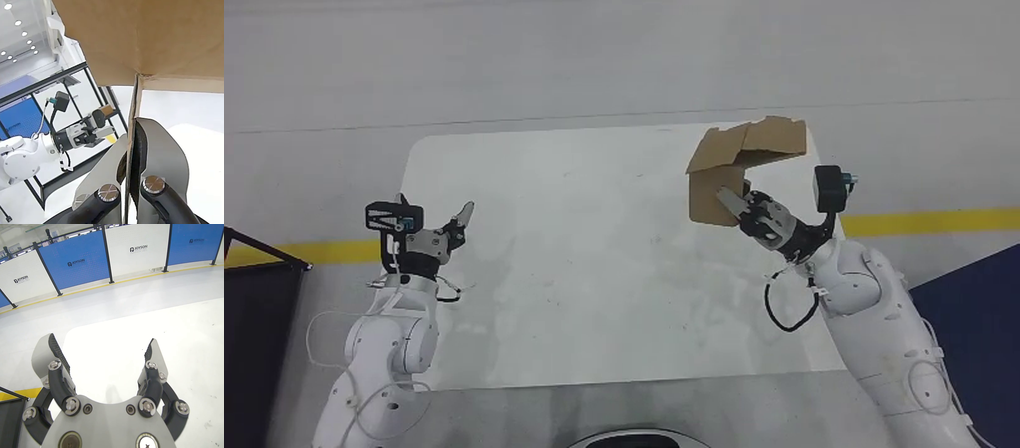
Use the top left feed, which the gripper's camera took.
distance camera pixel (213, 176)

46.9 centimetres, roughly.

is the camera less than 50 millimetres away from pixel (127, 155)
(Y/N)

N

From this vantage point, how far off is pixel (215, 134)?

It's about 63.9 centimetres away.

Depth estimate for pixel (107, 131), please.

That's 59.1 centimetres.

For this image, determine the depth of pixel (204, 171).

Estimated at 50.0 centimetres.

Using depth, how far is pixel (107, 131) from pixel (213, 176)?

The distance is about 29.1 centimetres.

